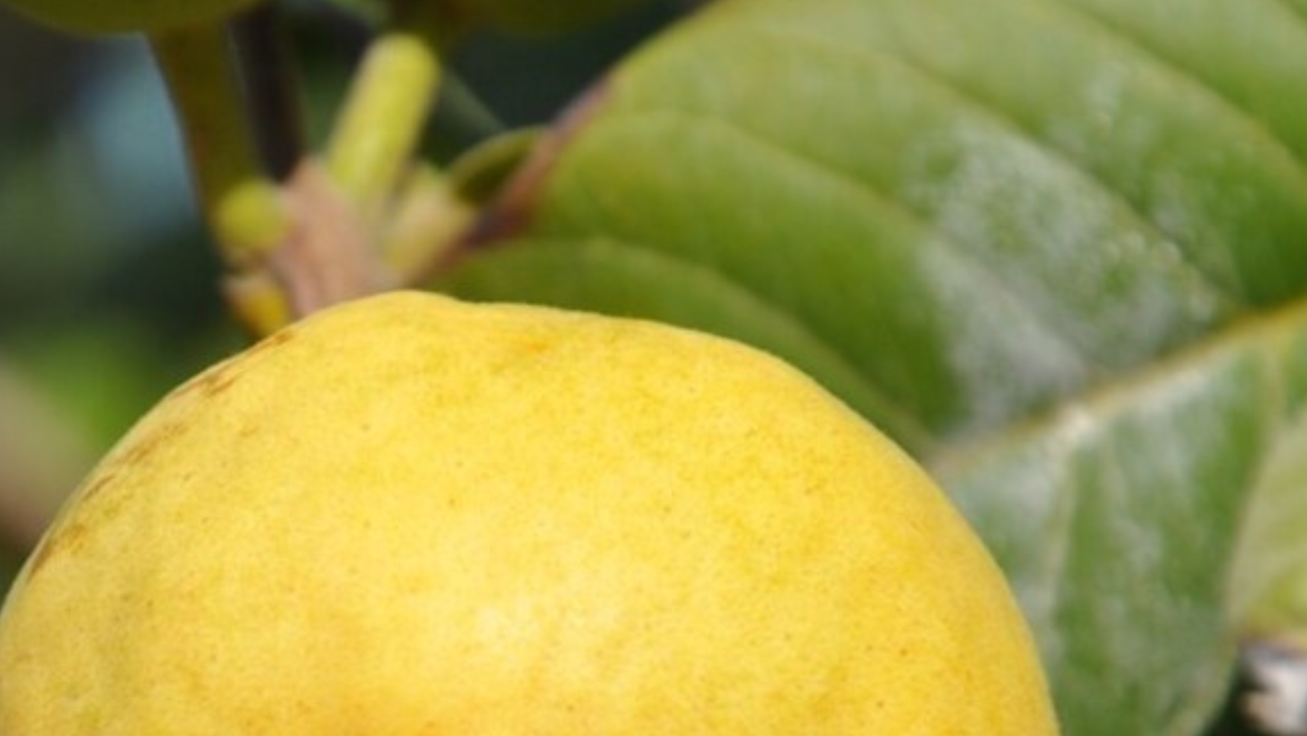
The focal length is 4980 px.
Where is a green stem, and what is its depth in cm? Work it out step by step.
Position in the image: (217, 142)
Edges: (181, 28), (256, 256)
Apparent span = √((256 - 181)² + (256 - 28)²) = 240 px
True span ≈ 1.3 cm
Distance = focal length × true span / apparent span = 4980 × 1.3 / 240 = 27.0 cm
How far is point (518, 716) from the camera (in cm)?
22.0
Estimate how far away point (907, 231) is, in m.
0.278
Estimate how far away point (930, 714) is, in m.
0.225
